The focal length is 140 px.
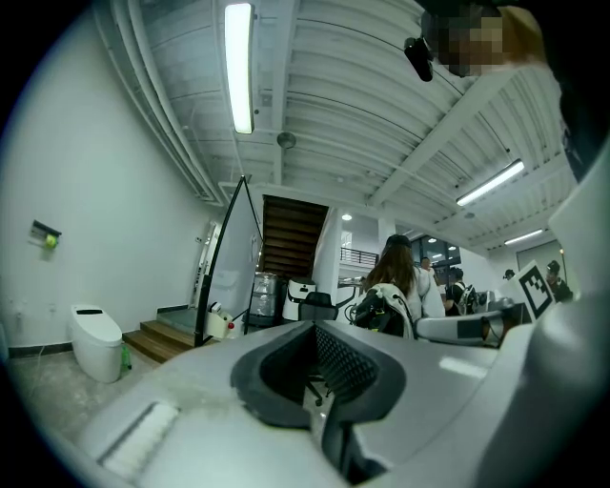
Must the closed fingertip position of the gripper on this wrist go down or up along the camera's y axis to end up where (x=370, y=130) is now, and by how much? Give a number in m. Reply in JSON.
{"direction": "up", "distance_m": 1.361}

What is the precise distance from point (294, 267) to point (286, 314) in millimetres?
1380

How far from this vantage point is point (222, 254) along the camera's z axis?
2.147ft

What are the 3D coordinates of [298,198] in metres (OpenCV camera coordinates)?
(-0.154, -0.811, 2.385)

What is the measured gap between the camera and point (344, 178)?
2.113 meters

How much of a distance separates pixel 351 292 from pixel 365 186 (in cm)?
181.8

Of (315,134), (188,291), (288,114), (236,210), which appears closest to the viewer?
(236,210)

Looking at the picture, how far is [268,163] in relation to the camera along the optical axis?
78.35 inches

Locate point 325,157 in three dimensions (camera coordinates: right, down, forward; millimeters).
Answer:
(242, -1215, 1787)

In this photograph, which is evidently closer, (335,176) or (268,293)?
(335,176)

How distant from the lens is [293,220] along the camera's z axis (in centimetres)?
301.2

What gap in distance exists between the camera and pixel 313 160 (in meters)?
1.854

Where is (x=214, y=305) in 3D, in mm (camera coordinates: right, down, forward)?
(-420, 269, 559)

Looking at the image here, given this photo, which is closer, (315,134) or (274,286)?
(315,134)

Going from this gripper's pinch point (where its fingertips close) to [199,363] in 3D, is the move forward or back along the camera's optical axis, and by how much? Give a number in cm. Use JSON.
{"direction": "back", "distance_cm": 5.3}

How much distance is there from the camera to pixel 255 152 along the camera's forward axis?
180.1cm

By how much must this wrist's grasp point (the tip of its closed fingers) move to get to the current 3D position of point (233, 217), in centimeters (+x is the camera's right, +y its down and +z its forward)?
(-41.0, -20.8, 61.6)

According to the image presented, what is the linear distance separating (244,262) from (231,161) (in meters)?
1.843

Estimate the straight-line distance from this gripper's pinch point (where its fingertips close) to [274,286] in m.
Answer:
2.760

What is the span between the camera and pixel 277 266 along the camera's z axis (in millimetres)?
3608

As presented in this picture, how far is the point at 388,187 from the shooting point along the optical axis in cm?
194.0

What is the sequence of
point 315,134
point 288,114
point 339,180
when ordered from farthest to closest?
point 339,180, point 315,134, point 288,114

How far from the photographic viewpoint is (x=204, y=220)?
2.766 meters

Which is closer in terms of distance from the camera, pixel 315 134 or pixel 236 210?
pixel 236 210

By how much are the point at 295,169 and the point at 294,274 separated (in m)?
2.501

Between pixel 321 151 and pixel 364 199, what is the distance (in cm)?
118.5

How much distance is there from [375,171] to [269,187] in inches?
63.93
